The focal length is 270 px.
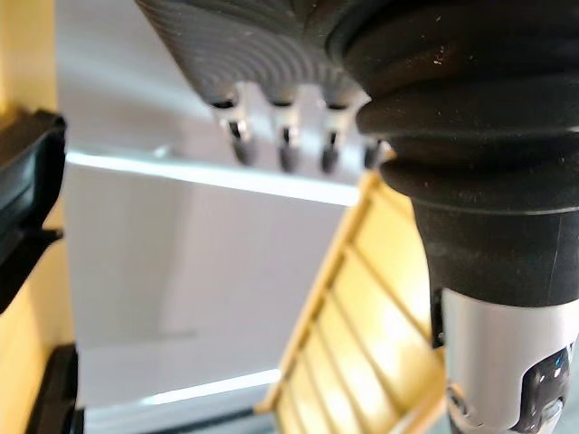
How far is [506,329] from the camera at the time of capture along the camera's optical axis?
59 mm

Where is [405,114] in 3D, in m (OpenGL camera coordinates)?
(0.021, 0.022, -0.054)

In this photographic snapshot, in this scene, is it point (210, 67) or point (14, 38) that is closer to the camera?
point (210, 67)

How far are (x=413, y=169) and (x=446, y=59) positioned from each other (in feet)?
0.07

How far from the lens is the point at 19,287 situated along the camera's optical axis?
24.8 cm

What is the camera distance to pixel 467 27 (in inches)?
1.85

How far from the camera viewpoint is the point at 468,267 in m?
0.06

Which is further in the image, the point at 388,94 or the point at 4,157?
the point at 4,157

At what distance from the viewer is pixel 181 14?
70mm

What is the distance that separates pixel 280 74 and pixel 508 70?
0.213 ft

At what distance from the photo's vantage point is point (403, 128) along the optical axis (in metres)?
0.06

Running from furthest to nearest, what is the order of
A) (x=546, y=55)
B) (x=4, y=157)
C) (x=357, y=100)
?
1. (x=4, y=157)
2. (x=357, y=100)
3. (x=546, y=55)

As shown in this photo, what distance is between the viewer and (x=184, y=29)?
0.07 meters

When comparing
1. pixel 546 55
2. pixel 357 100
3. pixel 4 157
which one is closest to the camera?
pixel 546 55

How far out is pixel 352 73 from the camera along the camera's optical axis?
72mm

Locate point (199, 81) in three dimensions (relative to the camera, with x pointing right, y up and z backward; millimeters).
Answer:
(-36, 52, -100)

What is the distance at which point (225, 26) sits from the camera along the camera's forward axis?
71 mm

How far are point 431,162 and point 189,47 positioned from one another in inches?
2.87

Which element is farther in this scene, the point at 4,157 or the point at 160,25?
the point at 4,157

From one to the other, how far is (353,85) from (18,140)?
1.046 ft

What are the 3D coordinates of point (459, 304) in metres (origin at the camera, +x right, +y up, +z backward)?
(0.039, -0.019, -0.066)
